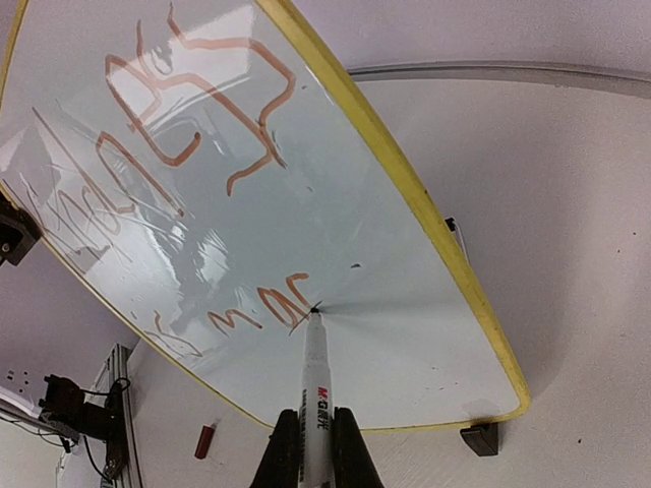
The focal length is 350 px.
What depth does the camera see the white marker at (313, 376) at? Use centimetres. approximately 10.3 centimetres
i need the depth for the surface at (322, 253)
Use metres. approximately 0.123 metres
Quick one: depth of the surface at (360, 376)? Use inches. approximately 6.8 inches
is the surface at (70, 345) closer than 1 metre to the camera yep
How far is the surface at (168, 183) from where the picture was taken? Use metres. approximately 0.122 metres
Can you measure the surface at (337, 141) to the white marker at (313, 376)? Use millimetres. approximately 70 millimetres
